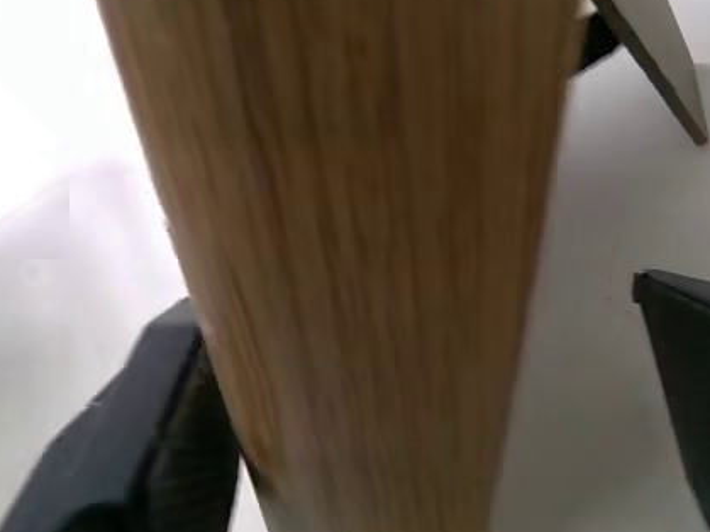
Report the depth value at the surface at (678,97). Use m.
0.131 m
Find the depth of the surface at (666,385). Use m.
0.087 m
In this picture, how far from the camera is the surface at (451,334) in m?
0.061 m
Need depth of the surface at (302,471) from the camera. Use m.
0.072 m
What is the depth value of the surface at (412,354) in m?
0.061 m
